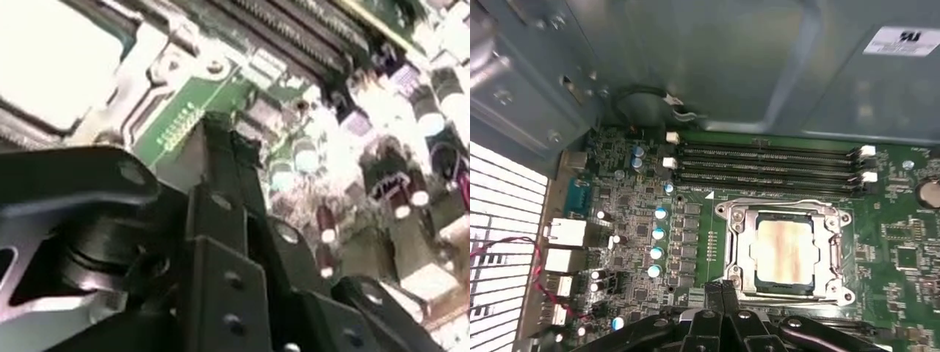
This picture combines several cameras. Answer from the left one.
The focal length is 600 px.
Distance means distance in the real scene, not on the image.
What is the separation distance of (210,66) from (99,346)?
13.3 centimetres

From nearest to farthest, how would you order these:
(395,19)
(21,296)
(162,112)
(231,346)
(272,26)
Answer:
(231,346) < (21,296) < (395,19) < (272,26) < (162,112)

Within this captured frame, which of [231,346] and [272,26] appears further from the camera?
[272,26]

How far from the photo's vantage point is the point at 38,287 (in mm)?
102

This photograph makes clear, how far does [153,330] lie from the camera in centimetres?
8.3

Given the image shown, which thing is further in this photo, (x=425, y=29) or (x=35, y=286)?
(x=425, y=29)

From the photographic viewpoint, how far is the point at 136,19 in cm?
18.1

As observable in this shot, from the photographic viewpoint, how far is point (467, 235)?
0.222 m

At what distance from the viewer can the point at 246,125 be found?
209mm

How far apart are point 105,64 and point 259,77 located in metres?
0.050

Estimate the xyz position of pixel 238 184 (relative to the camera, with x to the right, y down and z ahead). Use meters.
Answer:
(0.001, 0.002, 0.137)

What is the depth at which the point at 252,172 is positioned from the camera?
151 mm

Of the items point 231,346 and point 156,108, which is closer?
point 231,346

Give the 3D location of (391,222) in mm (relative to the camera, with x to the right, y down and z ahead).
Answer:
(60, 18, 239)

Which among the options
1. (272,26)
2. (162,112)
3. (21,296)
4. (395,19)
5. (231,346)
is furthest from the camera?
(162,112)

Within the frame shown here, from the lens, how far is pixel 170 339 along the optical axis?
0.268 feet

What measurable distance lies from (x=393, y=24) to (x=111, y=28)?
8.1 cm

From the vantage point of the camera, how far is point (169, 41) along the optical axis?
186 millimetres

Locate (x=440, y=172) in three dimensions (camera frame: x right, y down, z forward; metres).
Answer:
(0.066, -0.001, 0.204)

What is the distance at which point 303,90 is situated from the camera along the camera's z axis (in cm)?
20.1

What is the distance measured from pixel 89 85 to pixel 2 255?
109 mm

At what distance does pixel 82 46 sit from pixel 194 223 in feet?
0.322

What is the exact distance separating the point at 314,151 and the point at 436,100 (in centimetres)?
4.1
